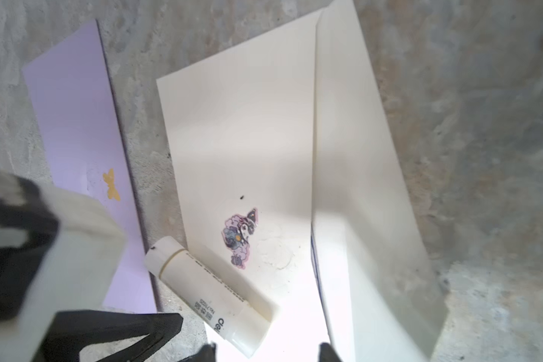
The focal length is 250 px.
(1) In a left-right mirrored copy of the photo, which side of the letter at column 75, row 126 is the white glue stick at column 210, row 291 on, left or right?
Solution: left
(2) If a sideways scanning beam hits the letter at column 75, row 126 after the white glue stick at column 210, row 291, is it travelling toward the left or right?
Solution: left
